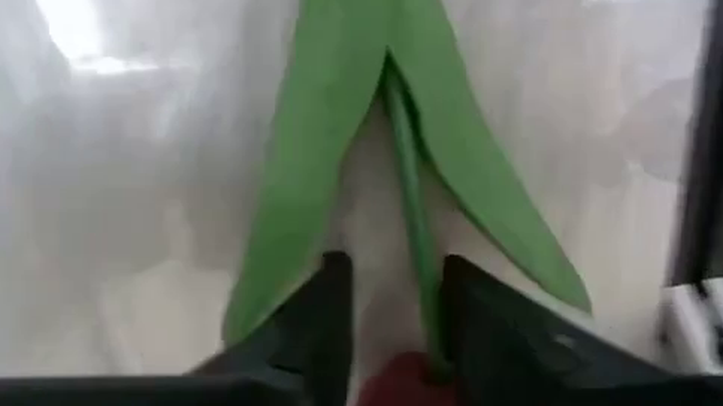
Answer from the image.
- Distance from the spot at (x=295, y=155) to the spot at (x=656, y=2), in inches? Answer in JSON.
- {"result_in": 3.1}
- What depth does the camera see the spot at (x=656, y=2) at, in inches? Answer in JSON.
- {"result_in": 3.8}
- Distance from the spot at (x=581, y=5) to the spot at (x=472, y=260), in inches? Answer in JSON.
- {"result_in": 2.2}
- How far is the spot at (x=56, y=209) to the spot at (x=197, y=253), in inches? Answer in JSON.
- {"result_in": 1.1}
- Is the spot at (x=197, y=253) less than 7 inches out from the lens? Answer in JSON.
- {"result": true}
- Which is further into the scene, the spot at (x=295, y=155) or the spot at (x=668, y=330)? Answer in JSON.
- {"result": "spot at (x=668, y=330)"}
